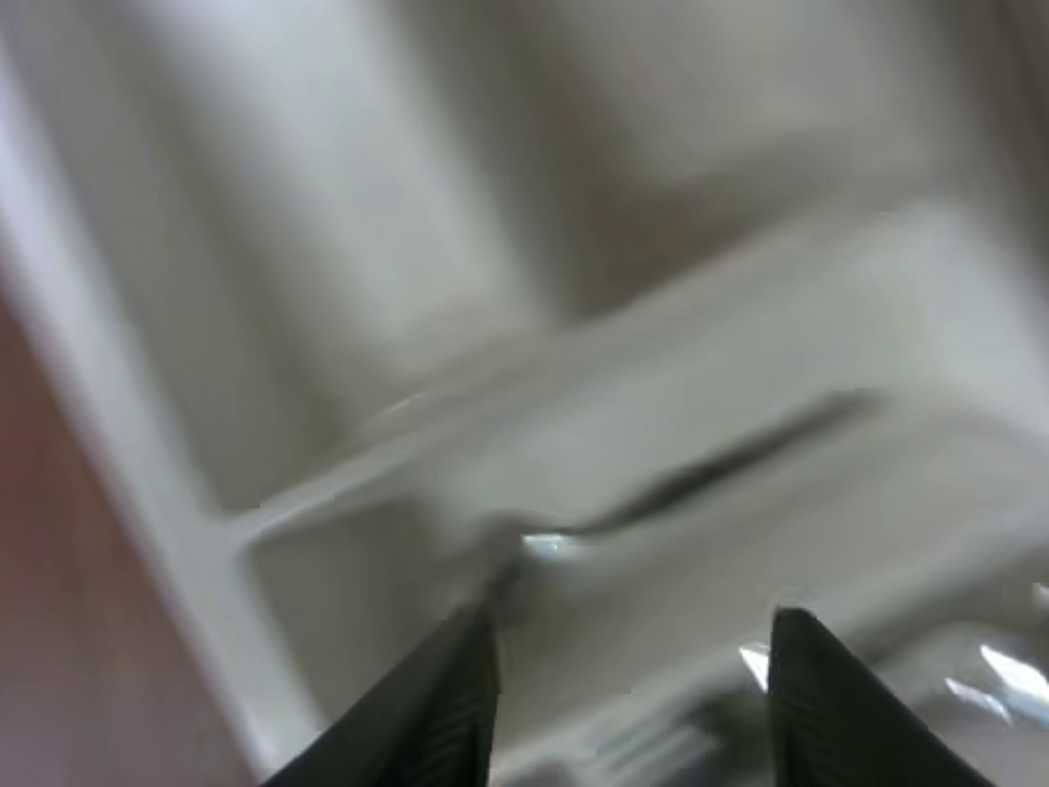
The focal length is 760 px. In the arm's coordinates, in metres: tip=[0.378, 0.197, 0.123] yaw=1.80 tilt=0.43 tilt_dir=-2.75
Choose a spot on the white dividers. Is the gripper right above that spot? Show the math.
White dividers: at (586, 451)
Spot straight below the gripper: (657, 481)
Offset right in the image ≈ -0.023 m
Offset up in the image ≈ 0.008 m
Image right, in the arm's axes = (cos(yaw), sin(yaw)) = (cos(1.80), sin(1.80)) = (-0.227, 0.974)
Image up, in the arm's axes = (-sin(yaw), cos(yaw)) = (-0.974, -0.227)
Move = offset right · image right + offset up · image up = -0.023 · (-0.227, 0.974) + 0.008 · (-0.974, -0.227) = (-0.003, -0.024) m
New position = tip + move = (0.378, 0.197) + (-0.003, -0.024) = (0.375, 0.173) m
Distance to move = √((-0.003)² + (-0.024)²) = 0.024 m
Lined up (within 0.02 m)? 0.024 ≥ 0.02, so no
